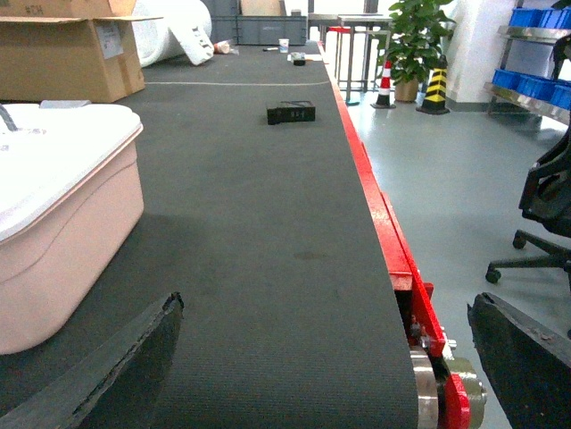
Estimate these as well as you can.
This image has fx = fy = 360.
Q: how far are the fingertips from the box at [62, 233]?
~32.4 cm
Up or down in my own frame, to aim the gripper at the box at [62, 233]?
down
